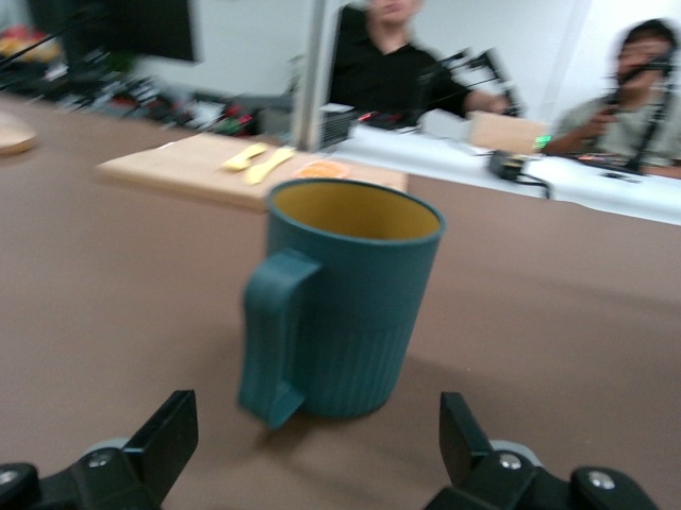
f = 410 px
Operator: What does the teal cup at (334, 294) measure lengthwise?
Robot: 12.0 cm
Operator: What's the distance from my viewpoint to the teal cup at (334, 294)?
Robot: 16.7 cm
